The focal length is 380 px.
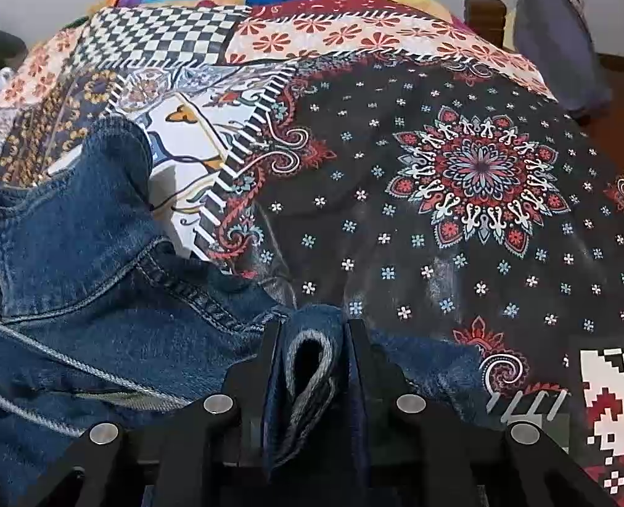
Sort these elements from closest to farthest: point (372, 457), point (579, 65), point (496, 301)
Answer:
1. point (372, 457)
2. point (496, 301)
3. point (579, 65)

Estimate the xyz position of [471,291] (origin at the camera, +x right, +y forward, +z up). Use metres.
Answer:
(0.075, 0.167, -0.018)

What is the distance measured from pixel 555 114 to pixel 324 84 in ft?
0.574

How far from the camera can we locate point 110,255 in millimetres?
155

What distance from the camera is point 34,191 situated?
0.596 feet

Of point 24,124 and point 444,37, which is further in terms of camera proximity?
point 24,124

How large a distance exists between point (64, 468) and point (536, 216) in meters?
0.218

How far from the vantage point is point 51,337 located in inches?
5.82

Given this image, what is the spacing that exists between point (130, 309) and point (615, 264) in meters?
0.244

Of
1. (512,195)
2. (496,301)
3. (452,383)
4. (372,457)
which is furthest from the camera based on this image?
(512,195)

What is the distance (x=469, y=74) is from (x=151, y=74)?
30.8 centimetres

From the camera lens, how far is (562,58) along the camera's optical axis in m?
0.850

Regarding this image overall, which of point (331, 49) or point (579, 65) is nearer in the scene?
point (331, 49)

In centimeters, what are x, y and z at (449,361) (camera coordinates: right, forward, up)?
(5.5, 14.2, -4.4)

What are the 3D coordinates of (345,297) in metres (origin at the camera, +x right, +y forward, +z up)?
(0.016, 0.178, -0.021)

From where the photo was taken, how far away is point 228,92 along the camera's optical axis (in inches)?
10.25

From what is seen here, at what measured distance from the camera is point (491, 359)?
0.148 m

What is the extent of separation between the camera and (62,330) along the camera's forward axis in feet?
0.492

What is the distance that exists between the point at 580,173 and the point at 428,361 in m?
0.158

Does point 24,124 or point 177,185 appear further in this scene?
point 24,124

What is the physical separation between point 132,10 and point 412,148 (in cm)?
43.3

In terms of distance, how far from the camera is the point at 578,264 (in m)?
0.160

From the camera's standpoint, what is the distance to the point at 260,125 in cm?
23.3
